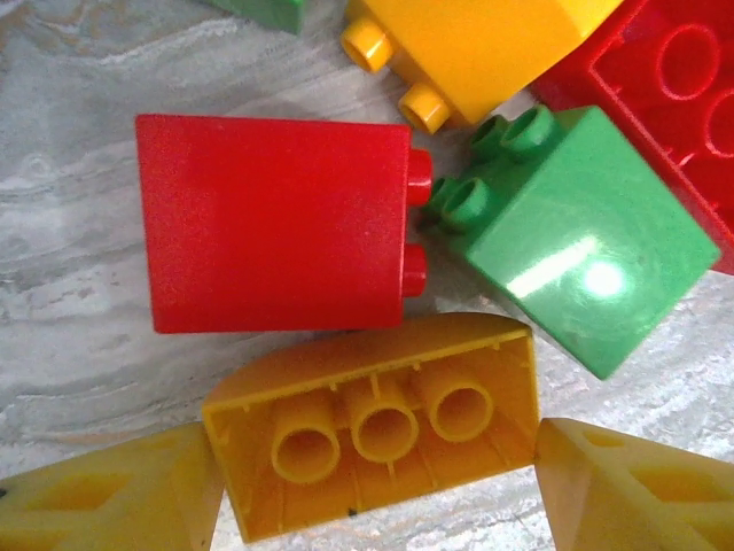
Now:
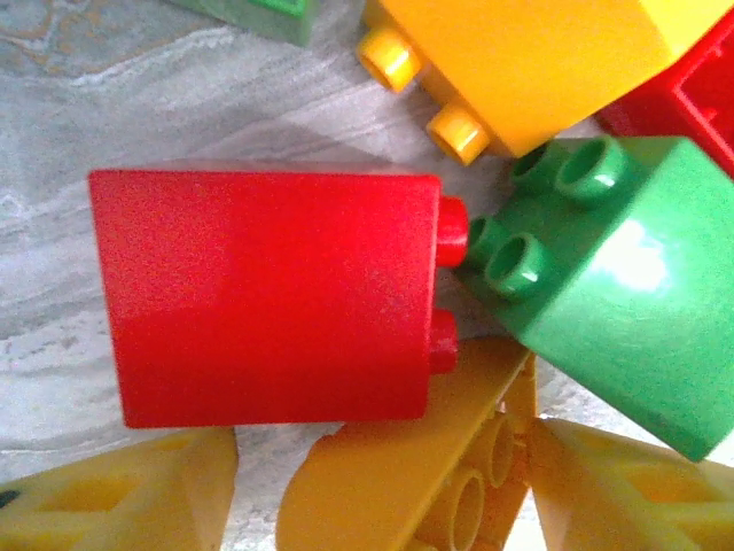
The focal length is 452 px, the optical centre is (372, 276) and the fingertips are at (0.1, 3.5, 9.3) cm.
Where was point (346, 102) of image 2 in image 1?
[332, 84]
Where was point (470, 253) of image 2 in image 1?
[433, 201]
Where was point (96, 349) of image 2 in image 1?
[110, 299]
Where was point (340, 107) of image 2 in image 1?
[326, 87]
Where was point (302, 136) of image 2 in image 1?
[294, 111]
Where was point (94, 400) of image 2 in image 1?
[106, 346]
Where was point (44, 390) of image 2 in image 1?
[60, 338]
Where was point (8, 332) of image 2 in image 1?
[30, 283]
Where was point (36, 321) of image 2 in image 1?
[56, 273]
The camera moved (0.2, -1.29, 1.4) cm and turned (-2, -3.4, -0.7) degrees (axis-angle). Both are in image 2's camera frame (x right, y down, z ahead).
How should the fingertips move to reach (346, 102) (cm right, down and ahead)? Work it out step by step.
In image 1: (332, 84)
Lens distortion: small
Without the rotation = (332, 84) rotated by (2, 3.4, 0.7) degrees = (361, 65)
Shift in y = 65 - 102 = -37 px
Pixels from centre = 65 - 276 = -211 px
Depth = (focal length * move down - pixels from centre * move ahead) / shift = (452 * (-1.29) - (-211) * 1.4) / (-37) = (-583.08 - (-295.4)) / (-37) = -287.68 / (-37) = 7.8 cm
Right of the camera = (x - centre x) * depth / focal length = (346 - 372) * 7.8 / 452 = -0.4 cm
Down from the camera = (y - centre y) * depth / focal length = (102 - 276) * 7.8 / 452 = -3.0 cm
Offset = (right, down, depth) - fingertips = (-0.4, -3.0, 7.8) - (0.1, 3.5, 9.3) = (-0.5, -6.5, -1.5) cm
Is that point where the fingertips would close? no
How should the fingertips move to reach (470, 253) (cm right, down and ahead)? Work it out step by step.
In image 1: (433, 201)
Lens distortion: small
Without the rotation = (433, 201) rotated by (2, 3.4, 0.7) degrees = (462, 185)
Shift in y = 185 - 253 = -68 px
Pixels from centre = 185 - 276 = -91 px
Depth = (focal length * move down - pixels from centre * move ahead) / shift = (452 * (-1.29) - (-91) * 1.4) / (-68) = (-583.08 - (-127.4)) / (-68) = -455.68 / (-68) = 6.7 cm
Right of the camera = (x - centre x) * depth / focal length = (470 - 372) * 6.7 / 452 = 1.5 cm
Down from the camera = (y - centre y) * depth / focal length = (253 - 276) * 6.7 / 452 = -0.3 cm
Offset = (right, down, depth) - fingertips = (1.5, -0.3, 6.7) - (0.1, 3.5, 9.3) = (1.4, -3.8, -2.6) cm
Is that point where the fingertips would close? no
